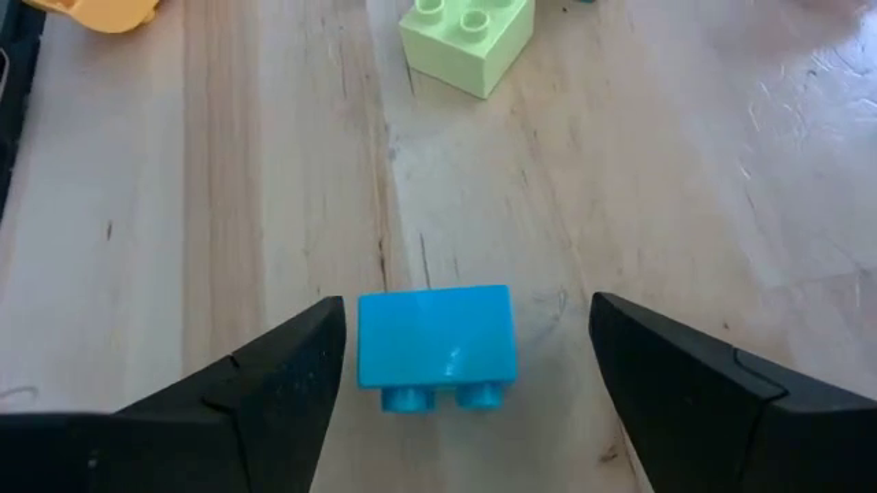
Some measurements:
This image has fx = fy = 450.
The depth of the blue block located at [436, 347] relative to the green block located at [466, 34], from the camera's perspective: closer.
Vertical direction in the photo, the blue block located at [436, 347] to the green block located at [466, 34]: up.
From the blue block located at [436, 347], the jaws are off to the right as seen in the photo.
